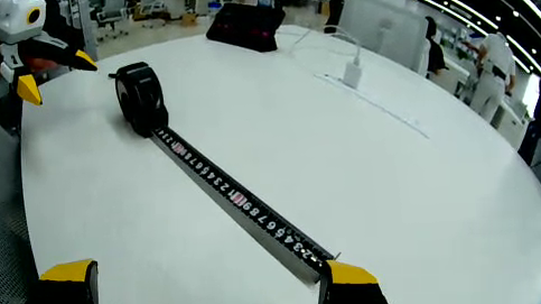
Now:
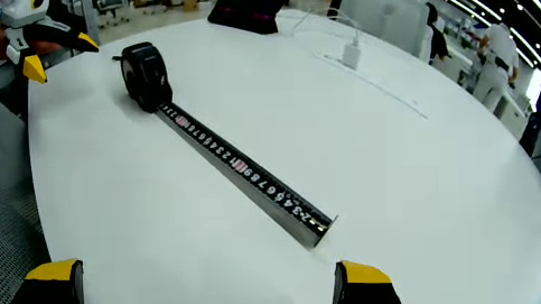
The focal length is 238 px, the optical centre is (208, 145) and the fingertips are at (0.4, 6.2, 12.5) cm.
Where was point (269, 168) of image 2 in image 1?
[268, 203]
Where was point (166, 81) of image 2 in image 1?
[162, 104]
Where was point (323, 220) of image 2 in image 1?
[324, 256]
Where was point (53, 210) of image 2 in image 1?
[43, 233]
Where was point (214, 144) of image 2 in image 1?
[212, 174]
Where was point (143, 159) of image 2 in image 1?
[137, 188]
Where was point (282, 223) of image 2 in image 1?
[282, 260]
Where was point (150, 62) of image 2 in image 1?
[145, 84]
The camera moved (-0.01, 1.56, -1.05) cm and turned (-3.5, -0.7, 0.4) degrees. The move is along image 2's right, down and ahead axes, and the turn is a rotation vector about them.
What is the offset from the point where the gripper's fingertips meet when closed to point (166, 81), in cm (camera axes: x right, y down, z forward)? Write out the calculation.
In image 1: (162, 104)
Lens distortion: small
With the camera's turn undone = (162, 104) rotated by (3.5, 0.7, -0.4) degrees = (164, 89)
Parallax in y = 89 - 81 = 8 px, too small to triangulate
Depth: about 29.9 cm
Right of the camera: about -5.5 cm
Down from the camera: about -8.4 cm
Offset = (right, down, depth) - fingertips = (-5.5, -8.4, 29.9) - (0.4, 6.2, 12.5) = (-5.9, -14.6, 17.4) cm
Between the fingers? no
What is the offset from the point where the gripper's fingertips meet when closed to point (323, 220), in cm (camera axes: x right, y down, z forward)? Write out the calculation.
In image 1: (324, 256)
Lens distortion: too large to triangulate
Depth: about 17.1 cm
Right of the camera: about 9.4 cm
Down from the camera: about 6.1 cm
Offset = (right, down, depth) - fingertips = (9.4, 6.1, 17.1) - (0.4, 6.2, 12.5) = (9.0, -0.1, 4.6) cm
Between the fingers? no
